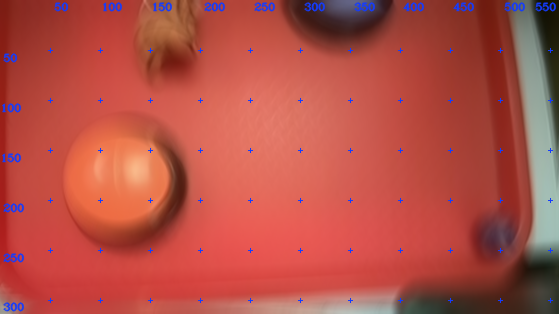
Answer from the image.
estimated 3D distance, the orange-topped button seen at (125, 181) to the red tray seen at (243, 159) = 90 mm
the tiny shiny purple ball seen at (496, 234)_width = 30 mm
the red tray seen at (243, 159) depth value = 300 mm
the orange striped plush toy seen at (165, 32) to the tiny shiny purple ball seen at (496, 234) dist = 282 mm
